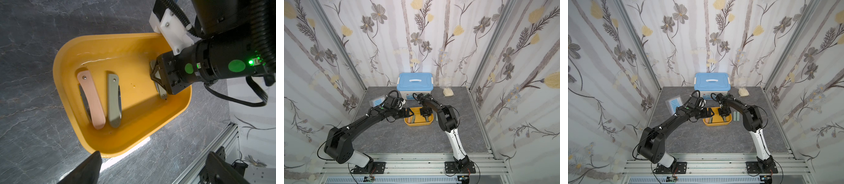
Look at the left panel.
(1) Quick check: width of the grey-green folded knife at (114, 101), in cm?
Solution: 2.5
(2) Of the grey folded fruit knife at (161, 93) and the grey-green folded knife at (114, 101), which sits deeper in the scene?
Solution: grey folded fruit knife
